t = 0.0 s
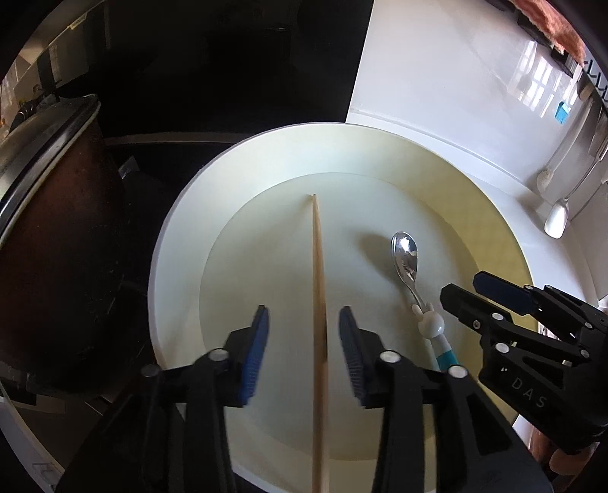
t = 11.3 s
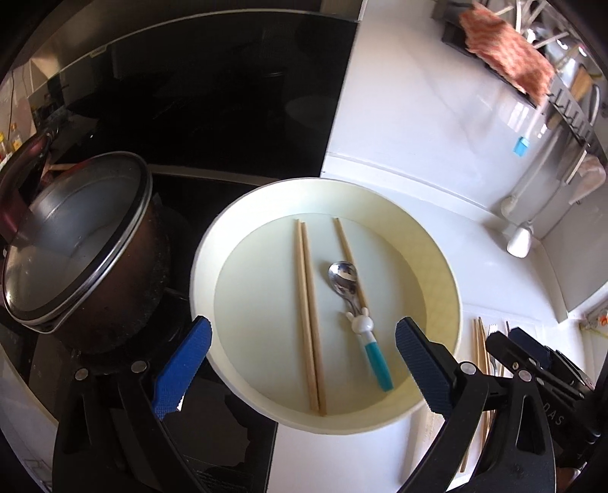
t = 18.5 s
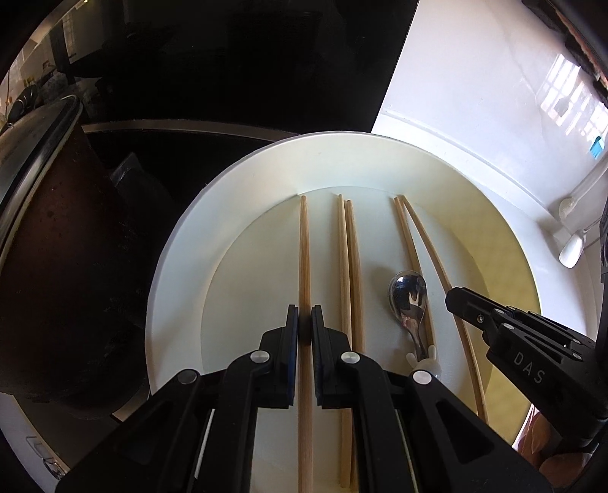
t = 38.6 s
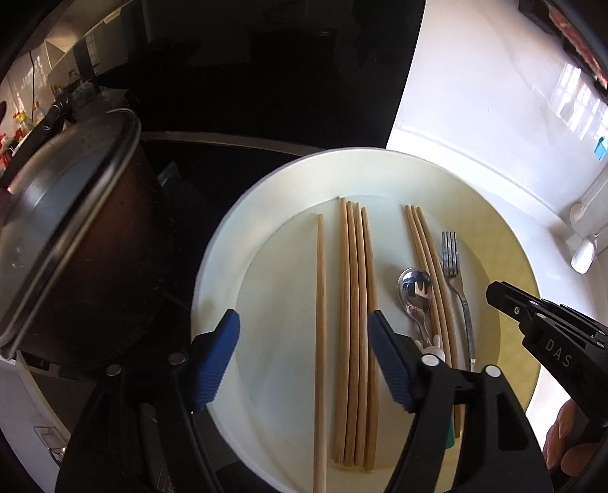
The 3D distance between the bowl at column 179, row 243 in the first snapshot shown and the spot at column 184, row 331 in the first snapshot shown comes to 5 cm.
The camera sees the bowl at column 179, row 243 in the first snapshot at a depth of 13 cm.
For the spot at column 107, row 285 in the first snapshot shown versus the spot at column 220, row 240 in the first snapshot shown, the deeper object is the spot at column 220, row 240 in the first snapshot shown.
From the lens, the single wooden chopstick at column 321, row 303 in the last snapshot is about 18 cm away.
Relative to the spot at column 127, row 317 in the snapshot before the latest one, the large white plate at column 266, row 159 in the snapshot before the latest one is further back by 4 cm.
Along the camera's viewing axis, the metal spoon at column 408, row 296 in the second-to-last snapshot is 16 cm out.
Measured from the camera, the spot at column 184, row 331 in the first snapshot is 12 cm away.
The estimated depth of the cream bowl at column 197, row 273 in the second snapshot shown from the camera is 20 cm.
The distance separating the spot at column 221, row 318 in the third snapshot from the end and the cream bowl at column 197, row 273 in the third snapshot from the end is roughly 6 cm.
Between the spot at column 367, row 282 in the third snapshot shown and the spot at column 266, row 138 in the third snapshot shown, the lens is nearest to the spot at column 367, row 282 in the third snapshot shown.
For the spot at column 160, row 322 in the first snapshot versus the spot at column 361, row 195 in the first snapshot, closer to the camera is the spot at column 160, row 322 in the first snapshot.
